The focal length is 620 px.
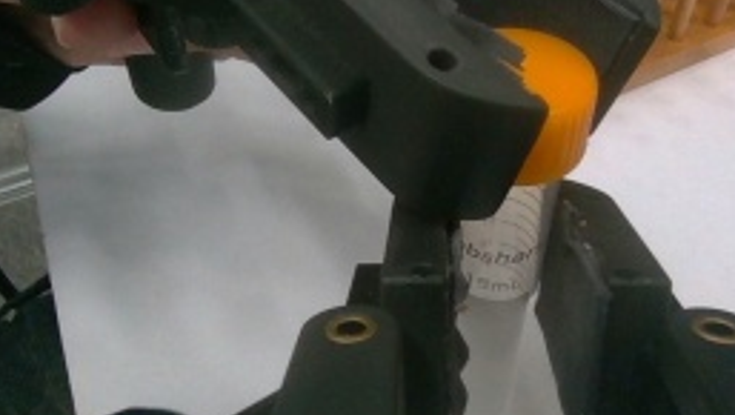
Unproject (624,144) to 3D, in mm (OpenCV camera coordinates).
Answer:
(131, -32, 303)

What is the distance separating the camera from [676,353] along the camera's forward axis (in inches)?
2.56

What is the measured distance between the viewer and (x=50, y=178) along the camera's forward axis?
0.322m

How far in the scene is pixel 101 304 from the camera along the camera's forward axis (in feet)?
0.883

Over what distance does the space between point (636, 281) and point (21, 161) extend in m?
1.435

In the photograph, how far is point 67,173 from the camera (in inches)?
12.76

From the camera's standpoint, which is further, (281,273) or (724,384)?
(281,273)

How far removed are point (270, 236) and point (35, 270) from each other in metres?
1.000

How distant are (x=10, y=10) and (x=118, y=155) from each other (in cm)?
15.6

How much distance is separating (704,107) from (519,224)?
11.47 inches

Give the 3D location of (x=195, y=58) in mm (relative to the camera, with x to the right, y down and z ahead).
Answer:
(-47, -41, 178)

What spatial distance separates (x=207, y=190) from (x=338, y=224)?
0.069 metres

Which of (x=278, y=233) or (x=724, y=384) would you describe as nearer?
(x=724, y=384)

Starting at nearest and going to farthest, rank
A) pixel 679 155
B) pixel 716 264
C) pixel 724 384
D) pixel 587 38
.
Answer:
1. pixel 724 384
2. pixel 587 38
3. pixel 716 264
4. pixel 679 155

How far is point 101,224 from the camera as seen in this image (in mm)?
299

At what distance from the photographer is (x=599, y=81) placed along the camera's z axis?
82 millimetres

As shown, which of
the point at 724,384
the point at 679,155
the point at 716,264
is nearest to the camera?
the point at 724,384

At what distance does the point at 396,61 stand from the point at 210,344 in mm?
207

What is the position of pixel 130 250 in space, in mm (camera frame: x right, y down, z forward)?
(-103, 19, 287)

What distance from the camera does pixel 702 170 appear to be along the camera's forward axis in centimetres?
28.7

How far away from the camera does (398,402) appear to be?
6.0 cm

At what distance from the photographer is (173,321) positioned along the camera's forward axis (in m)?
0.259
